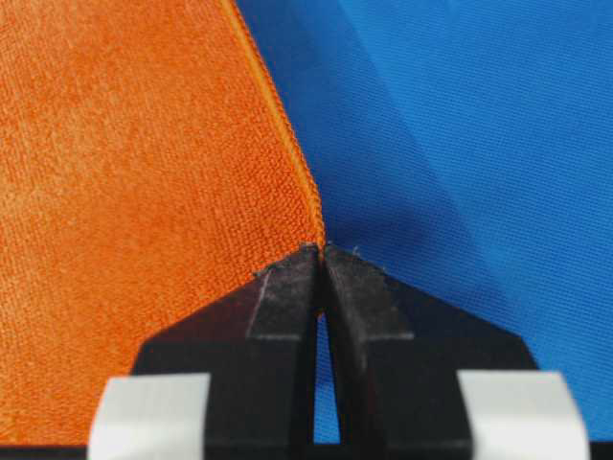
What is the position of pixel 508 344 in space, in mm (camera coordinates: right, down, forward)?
(29, 15, 88)

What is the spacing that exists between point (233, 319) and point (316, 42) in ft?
0.53

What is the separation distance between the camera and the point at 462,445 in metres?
0.08

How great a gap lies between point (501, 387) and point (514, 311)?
13.5cm

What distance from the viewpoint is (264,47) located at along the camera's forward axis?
23.8 centimetres

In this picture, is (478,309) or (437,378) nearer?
(437,378)

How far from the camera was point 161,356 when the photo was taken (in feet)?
0.28

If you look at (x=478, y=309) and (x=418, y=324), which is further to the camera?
(x=478, y=309)

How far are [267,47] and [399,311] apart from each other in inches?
6.37

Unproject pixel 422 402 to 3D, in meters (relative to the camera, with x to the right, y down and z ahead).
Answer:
(0.015, 0.020, 0.078)

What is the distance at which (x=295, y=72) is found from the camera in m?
0.23

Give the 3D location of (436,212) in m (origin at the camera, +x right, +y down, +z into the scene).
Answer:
(0.046, -0.009, 0.216)

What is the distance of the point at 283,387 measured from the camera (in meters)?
0.08

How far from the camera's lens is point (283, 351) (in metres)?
0.09

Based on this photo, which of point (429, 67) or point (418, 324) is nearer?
point (418, 324)

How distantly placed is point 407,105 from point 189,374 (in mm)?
170

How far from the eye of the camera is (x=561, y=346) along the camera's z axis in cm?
20.1

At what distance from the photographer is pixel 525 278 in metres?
0.21

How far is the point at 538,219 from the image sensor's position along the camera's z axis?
0.701 feet

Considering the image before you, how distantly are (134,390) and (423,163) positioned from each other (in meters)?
0.16
